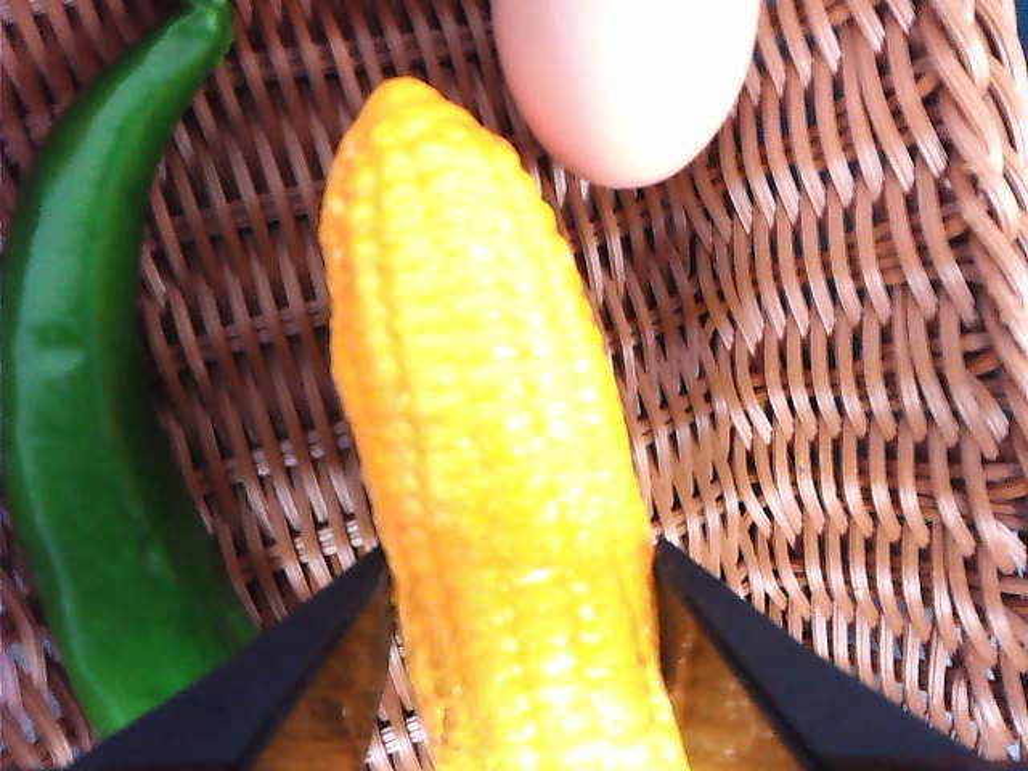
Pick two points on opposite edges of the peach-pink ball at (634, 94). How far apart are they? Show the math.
Actual size ≈ 3.8 cm
Edge pixels: (513, 94), (738, 94)
Size in the image = 738 - 513 = 225 px
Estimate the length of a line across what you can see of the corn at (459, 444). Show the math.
Actual size ≈ 4.0 cm
Edge pixels: (361, 468), (620, 405)
Size in the image = sqrt((620 - 361)^2 + (468 - 405)^2) = 267 px
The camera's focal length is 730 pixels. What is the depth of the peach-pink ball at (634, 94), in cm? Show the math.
Depth = focal length * actual size / size in the image = 730 * 3.8 / 225 = 12.3 cm
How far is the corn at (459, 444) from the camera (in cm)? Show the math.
Depth = focal length * actual size / size in the image = 730 * 4.0 / 267 = 10.9 cm
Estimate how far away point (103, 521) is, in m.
0.11
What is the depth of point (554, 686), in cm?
9.9
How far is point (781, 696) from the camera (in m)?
0.08
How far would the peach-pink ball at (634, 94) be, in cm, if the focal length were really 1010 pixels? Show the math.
Depth = focal length * actual size / size in the image = 1010 * 3.8 / 225 = 17.1 cm
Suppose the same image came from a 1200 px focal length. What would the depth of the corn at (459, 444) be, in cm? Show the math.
Depth = focal length * actual size / size in the image = 1200 * 4.0 / 267 = 18.0 cm
